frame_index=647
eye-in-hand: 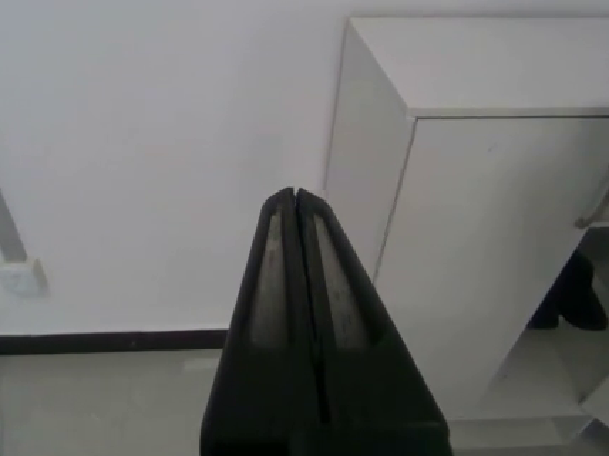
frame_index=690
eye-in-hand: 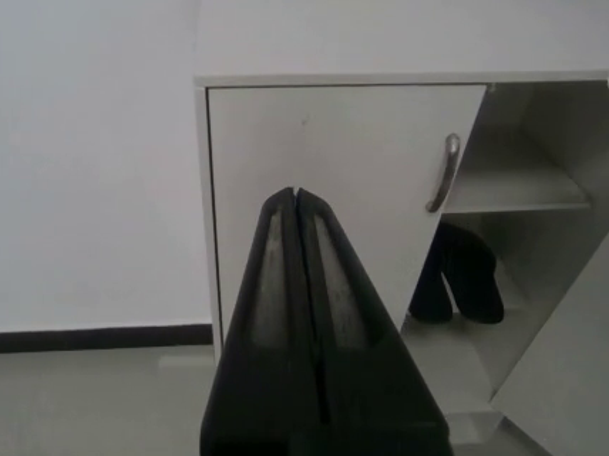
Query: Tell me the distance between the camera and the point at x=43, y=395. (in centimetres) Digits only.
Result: 82.6
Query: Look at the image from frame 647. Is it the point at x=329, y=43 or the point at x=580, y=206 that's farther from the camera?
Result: point at x=329, y=43
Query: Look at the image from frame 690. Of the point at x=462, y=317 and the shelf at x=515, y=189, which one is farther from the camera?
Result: point at x=462, y=317
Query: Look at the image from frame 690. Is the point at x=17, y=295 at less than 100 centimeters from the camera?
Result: yep
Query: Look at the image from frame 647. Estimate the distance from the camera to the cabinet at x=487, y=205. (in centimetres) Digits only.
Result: 45.5
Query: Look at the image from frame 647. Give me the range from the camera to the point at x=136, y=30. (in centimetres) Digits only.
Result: 53.9
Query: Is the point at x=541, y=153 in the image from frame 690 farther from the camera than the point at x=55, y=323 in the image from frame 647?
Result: nope
